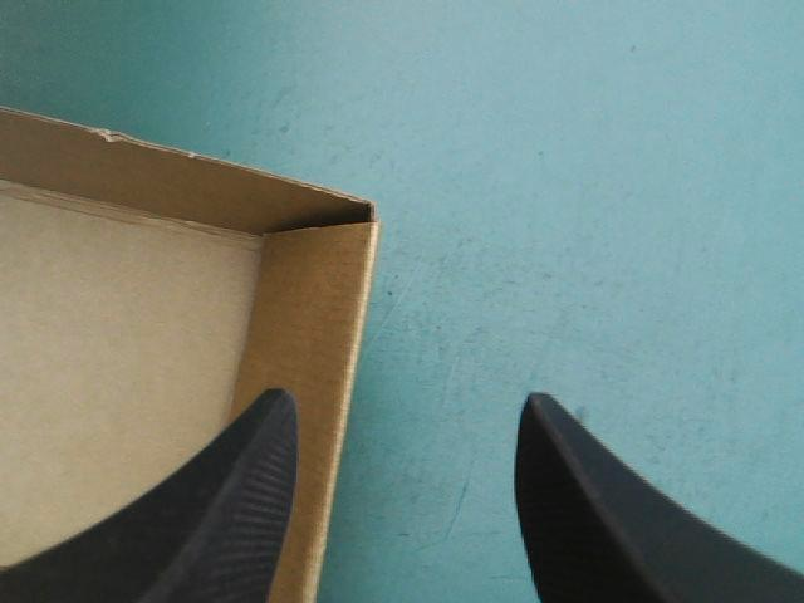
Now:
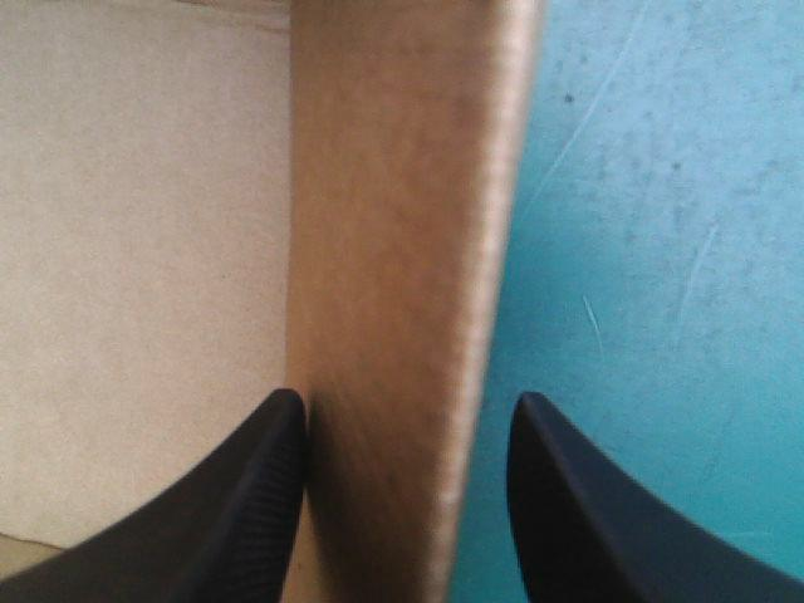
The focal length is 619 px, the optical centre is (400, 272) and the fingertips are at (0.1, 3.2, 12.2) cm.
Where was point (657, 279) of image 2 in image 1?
[432, 383]
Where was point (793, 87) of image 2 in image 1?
[484, 296]
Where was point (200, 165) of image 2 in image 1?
[199, 312]
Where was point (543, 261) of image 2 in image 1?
[380, 371]
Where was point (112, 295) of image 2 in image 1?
[127, 385]
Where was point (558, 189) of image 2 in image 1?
[386, 335]
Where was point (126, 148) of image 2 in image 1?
[157, 300]
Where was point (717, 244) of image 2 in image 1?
[459, 366]
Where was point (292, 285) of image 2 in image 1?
[240, 379]
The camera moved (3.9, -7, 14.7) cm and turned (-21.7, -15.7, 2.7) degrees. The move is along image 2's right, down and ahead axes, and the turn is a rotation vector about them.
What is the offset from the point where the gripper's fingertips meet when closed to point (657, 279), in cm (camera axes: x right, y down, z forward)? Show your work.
Same point in image 1: (432, 383)
Lens distortion: small
Without the rotation = (432, 383) rotated by (21.7, 15.7, -2.7) degrees = (612, 138)
Parallax in y = 138 - 279 = -141 px
Pixels from centre = 138 - 272 = -134 px
Depth = (focal length × move down - pixels from centre × move ahead) / parallax = (619 × (-7) - (-134) × 14.7) / (-141) = (-4333 - (-1969.8)) / (-141) = -2363.2 / (-141) = 16.8 cm
Right of the camera = (x - centre x) × depth / focal length = (657 - 400) × 16.8 / 619 = 7.0 cm
Down from the camera = (y - centre y) × depth / focal length = (279 - 272) × 16.8 / 619 = 0.2 cm
Offset = (right, down, depth) - fingertips = (7.0, 0.2, 16.8) - (0.1, 3.2, 12.2) = (6.9, -3.0, 4.6) cm
Between the fingers? no
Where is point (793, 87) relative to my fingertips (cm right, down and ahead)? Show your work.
Same point in image 1: (484, 296)
Lens distortion: small
Without the rotation = (484, 296) rotated by (21.7, 15.7, -2.7) degrees = (677, 34)
Parallax in x = 677 - 793 = -116 px
Pixels from centre = 677 - 400 = 277 px
Depth = (focal length × move right - pixels from centre × move ahead) / parallax = (619 × 3.9 - 277 × 14.7) / (-116) = (2414.1 - 4071.9) / (-116) = -1657.8 / (-116) = 14.3 cm
Right of the camera = (x - centre x) × depth / focal length = (793 - 400) × 14.3 / 619 = 9.1 cm
Down from the camera = (y - centre y) × depth / focal length = (87 - 272) × 14.3 / 619 = -4.3 cm
Offset = (right, down, depth) - fingertips = (9.1, -4.3, 14.3) - (0.1, 3.2, 12.2) = (9.0, -7.5, 2.1) cm
Between the fingers? no
